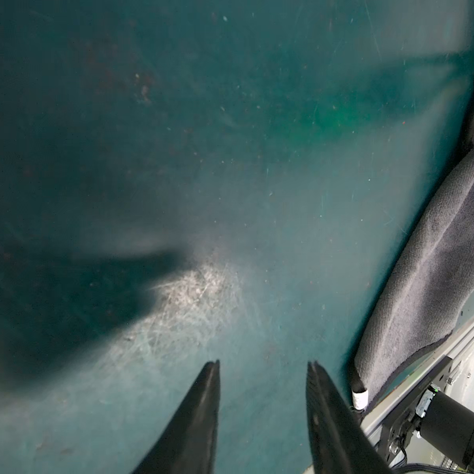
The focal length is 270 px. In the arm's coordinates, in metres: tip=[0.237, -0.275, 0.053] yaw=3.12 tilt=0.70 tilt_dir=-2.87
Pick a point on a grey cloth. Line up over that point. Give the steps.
Grey cloth: pixel (465, 231)
Spot straight below the gripper: (210, 322)
Offset right in the image ~ 0.271 m
Offset up in the image ~ 0.000 m
Image right, in the arm's axes = (cos(yaw), sin(yaw)) = (cos(3.12), sin(3.12)) = (-1.000, 0.022)
Image up, in the arm's axes = (-sin(yaw), cos(yaw)) = (-0.022, -1.000)
Move = offset right * image right + offset up * image up = 0.271 * (-1.000, 0.022) + 0.000 * (-0.022, -1.000) = (-0.271, 0.006) m
Target = tip + move = (0.237, -0.275) + (-0.271, 0.006) = (-0.034, -0.269) m
Length of the move = sqrt((-0.271)**2 + 0.006**2) = 0.271 m
Already lined up (within 0.02 m)? 0.271 >= 0.02, so no
